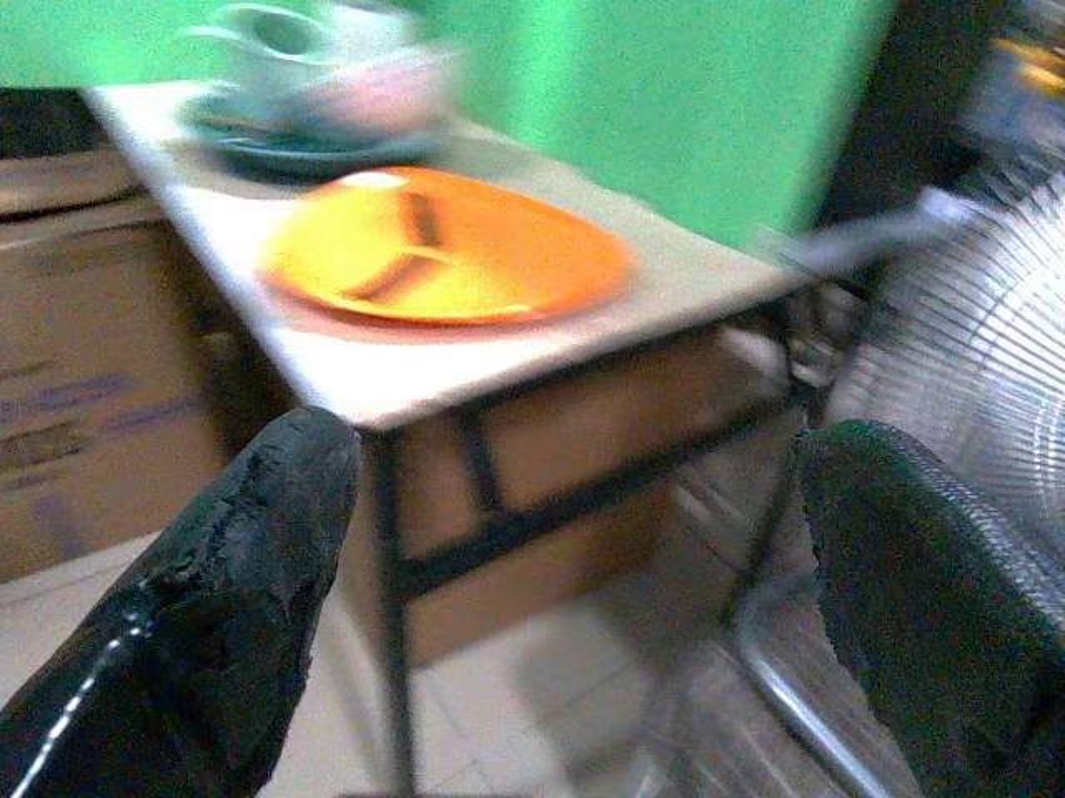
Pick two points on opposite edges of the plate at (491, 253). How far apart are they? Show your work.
Actual size ~ 21.8 cm
Endpoints: (283, 227), (631, 272)
Apparent size = sqrt((631 - 283)**2 + (272 - 227)**2) = 351 px
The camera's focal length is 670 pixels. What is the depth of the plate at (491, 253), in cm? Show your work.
Distance = focal length * actual size / apparent size = 670 * 21.8 / 351 = 41.6 cm
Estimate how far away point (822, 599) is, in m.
0.09
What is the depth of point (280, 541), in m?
0.07
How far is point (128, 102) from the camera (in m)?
0.66
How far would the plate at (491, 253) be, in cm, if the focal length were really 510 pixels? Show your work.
Distance = focal length * actual size / apparent size = 510 * 21.8 / 351 = 31.7 cm
